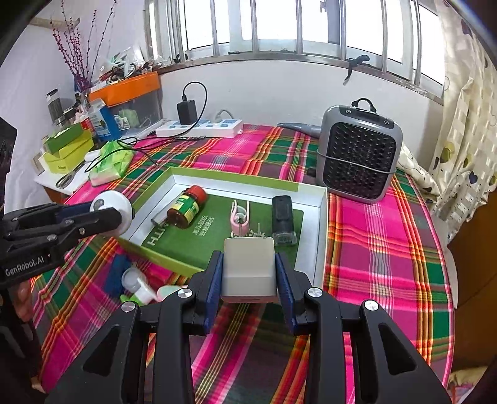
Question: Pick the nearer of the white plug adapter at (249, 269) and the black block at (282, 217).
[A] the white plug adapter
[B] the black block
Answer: A

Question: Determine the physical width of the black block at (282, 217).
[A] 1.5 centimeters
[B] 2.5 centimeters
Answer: B

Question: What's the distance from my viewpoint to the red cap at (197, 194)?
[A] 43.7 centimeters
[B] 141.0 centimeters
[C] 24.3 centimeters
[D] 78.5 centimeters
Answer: C

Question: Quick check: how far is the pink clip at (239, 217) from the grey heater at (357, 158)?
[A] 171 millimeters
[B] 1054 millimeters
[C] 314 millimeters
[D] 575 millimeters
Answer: A

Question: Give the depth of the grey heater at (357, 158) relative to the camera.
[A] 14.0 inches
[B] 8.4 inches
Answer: B

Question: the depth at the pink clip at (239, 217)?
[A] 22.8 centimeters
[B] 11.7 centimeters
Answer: A

